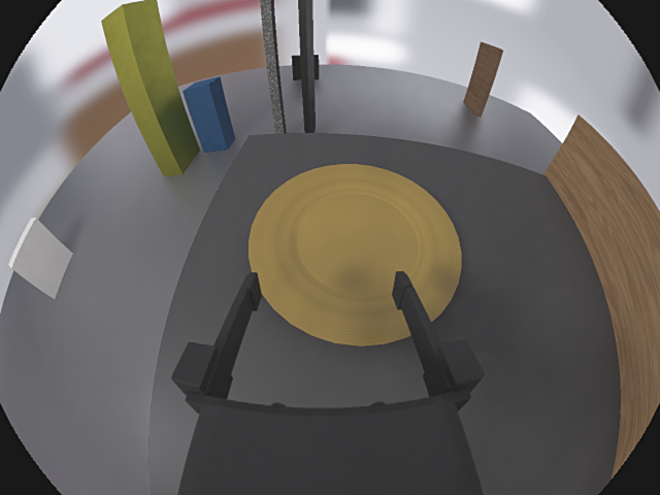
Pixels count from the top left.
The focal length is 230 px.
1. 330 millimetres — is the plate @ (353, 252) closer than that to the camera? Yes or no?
yes
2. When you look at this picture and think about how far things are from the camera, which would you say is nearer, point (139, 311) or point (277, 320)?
point (277, 320)
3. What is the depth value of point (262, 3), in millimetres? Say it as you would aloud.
seven hundred millimetres
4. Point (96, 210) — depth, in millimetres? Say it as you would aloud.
one thousand two hundred forty-three millimetres
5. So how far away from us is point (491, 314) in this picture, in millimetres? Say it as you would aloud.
two hundred nine millimetres
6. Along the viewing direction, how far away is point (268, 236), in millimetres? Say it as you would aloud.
two hundred fifty millimetres
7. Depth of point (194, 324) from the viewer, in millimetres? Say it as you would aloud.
two hundred three millimetres
